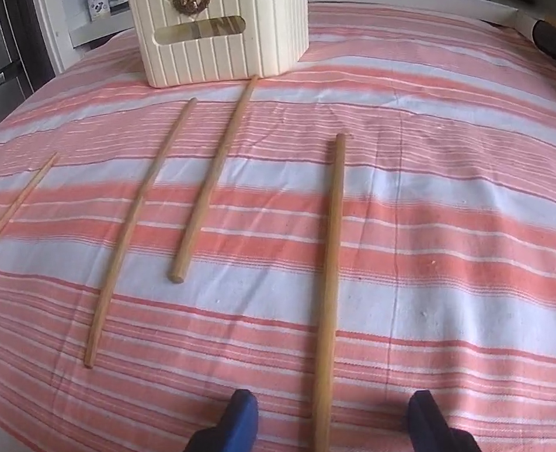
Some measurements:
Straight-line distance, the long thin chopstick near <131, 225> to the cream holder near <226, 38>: 8 inches.
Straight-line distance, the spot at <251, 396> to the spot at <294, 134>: 7 inches.
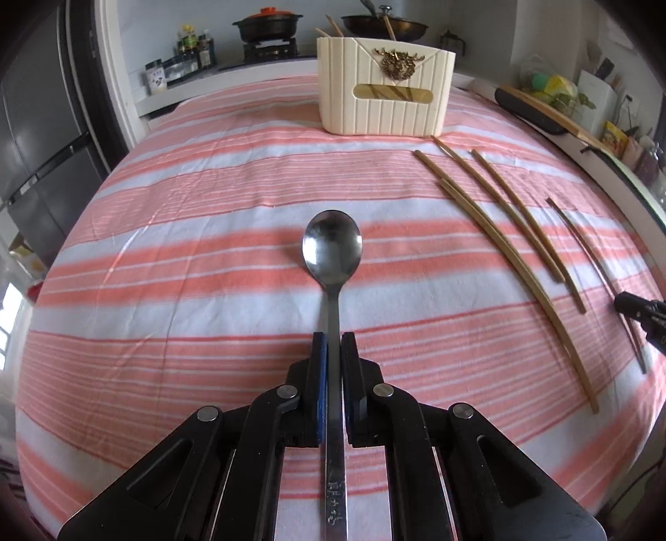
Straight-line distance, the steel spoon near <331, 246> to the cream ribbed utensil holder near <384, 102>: 8 inches.
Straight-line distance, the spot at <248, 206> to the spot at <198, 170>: 4 inches.
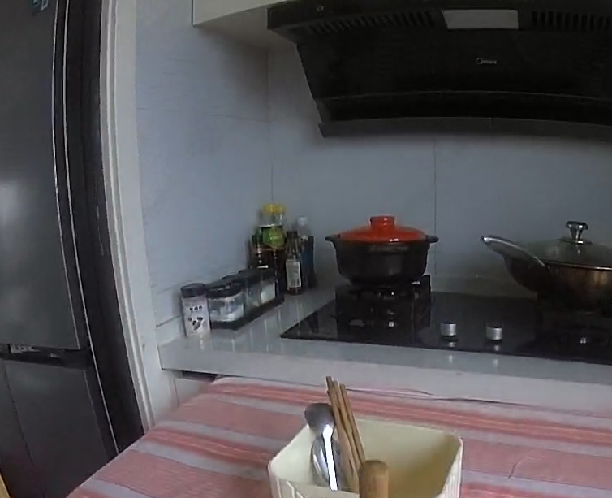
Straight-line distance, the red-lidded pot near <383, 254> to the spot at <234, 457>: 22 inches.
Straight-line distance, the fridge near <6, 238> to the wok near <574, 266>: 51 inches.
